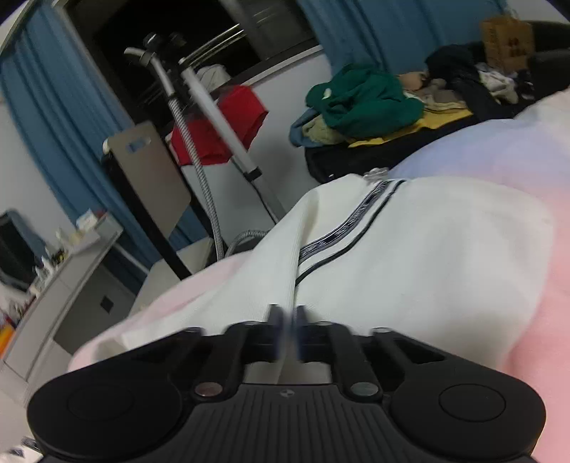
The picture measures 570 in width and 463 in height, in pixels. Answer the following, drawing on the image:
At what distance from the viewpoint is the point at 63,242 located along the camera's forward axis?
1260mm

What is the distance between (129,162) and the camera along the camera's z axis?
674 mm

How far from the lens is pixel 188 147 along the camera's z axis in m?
0.818

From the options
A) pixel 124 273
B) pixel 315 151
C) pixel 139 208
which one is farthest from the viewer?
pixel 124 273

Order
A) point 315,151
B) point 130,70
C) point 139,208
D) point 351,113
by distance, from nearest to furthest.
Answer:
point 139,208, point 351,113, point 315,151, point 130,70

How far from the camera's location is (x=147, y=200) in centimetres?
72.9

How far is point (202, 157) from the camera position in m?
1.050

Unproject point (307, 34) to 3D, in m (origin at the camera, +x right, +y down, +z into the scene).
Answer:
(0.106, -1.235, 1.168)

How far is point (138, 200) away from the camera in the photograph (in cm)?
69.3

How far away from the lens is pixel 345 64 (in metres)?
1.102

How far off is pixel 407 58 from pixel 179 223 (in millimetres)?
1690

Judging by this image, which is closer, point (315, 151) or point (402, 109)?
point (402, 109)

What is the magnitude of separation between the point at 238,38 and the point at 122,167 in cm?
129.5

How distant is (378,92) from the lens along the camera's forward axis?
883 mm

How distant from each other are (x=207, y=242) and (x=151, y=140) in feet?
1.644

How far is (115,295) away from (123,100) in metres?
1.420

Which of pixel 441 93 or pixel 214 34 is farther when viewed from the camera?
pixel 214 34

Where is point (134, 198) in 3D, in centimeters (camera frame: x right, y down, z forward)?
(-45.5, -14.9, 68.2)

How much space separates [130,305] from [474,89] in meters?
2.478

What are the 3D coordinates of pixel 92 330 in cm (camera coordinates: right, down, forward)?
(-134.8, 56.0, 141.0)

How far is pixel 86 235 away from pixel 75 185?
1.744 feet

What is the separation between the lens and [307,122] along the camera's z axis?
1.135 m
